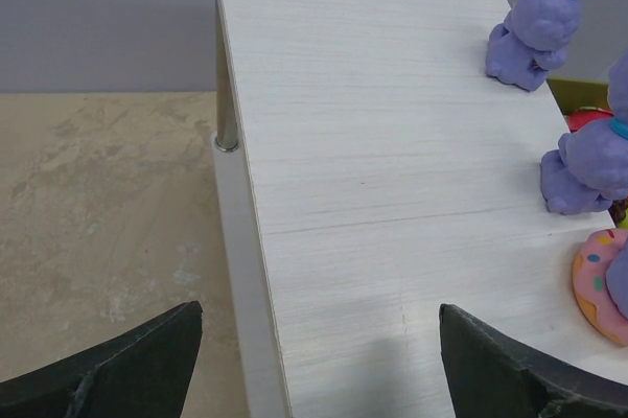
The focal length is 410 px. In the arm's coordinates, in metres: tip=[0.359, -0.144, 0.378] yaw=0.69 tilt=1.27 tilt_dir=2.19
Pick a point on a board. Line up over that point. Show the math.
Board: pixel (397, 200)
Going straight down, the gripper lands at: (309, 323)
Gap right in the image ~ 0.041 m
Gap up in the image ~ 0.062 m
Image right, in the arm's axes = (cos(yaw), sin(yaw)) = (cos(0.69), sin(0.69)) = (0.771, 0.637)
Image up, in the arm's axes = (-sin(yaw), cos(yaw)) = (-0.637, 0.771)
Move = gap right * image right + gap up * image up = 0.041 * (0.771, 0.637) + 0.062 * (-0.637, 0.771) = (-0.008, 0.074) m
Target = tip + move = (0.359, -0.144) + (-0.008, 0.074) = (0.351, -0.070) m
Length of the move = sqrt((-0.008)**2 + 0.074**2) = 0.074 m
Lined up before moving (within 0.02 m)? 0.074 >= 0.02, so no
